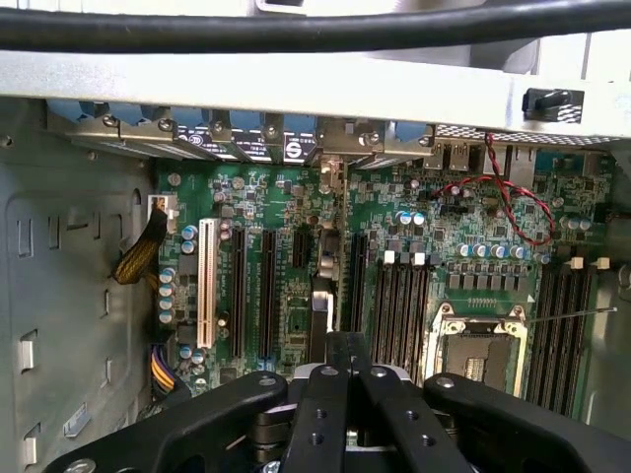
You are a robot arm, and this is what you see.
i need the depth for the surface at x=353, y=235
(in millimeters) A rough figure will do. Answer: 270mm
The surface at x=95, y=411 further away than the surface at x=262, y=362? Answer: No
is the surface at x=455, y=139 behind the surface at x=333, y=152 depth-wise Answer: Yes
From this vantage point, how far off is the surface at x=159, y=382? (in millimeters) A rough figure will do. Answer: 235mm
